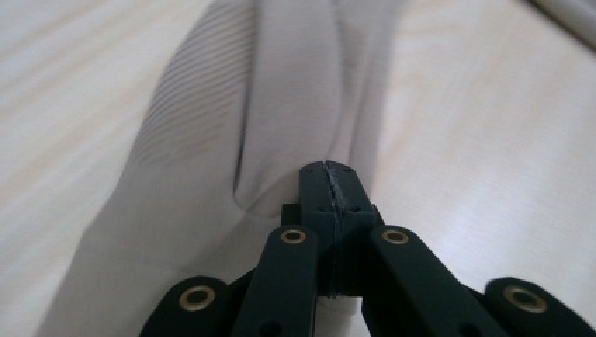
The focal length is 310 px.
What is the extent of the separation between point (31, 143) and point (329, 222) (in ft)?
0.45

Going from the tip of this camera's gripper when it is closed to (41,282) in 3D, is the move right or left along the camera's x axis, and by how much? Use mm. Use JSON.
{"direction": "left", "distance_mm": 109}

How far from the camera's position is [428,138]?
149mm

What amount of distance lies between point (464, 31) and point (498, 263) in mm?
126

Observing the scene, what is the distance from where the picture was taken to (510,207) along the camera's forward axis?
0.14 m

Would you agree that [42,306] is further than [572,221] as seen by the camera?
No

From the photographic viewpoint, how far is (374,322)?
0.238 ft

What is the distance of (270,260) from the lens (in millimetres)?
65

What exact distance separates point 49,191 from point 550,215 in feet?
0.73

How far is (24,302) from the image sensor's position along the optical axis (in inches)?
4.48

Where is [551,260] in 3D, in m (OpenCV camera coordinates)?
(0.113, 0.041, 0.134)

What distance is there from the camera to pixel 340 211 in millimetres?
82

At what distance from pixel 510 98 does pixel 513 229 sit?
0.07 meters

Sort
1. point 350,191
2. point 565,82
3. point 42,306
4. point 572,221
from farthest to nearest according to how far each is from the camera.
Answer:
point 565,82, point 572,221, point 42,306, point 350,191

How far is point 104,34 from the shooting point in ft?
0.50

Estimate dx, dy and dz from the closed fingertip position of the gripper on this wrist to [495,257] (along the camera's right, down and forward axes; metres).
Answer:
(0.076, 0.033, 0.019)

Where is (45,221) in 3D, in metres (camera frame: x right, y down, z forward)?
(-0.103, 0.022, 0.123)

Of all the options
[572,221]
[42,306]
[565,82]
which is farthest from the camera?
[565,82]

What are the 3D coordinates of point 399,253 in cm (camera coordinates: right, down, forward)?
(2.3, 1.9, 6.7)

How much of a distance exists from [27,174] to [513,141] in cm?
22.5

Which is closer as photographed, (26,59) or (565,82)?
(26,59)

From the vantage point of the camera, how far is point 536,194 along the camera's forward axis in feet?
0.47

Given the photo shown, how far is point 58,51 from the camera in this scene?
147mm

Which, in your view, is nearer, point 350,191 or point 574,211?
point 350,191

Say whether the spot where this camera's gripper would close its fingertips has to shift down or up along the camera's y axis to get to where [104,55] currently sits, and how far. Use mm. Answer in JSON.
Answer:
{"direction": "up", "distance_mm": 62}

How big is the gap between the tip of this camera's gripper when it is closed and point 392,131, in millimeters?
50
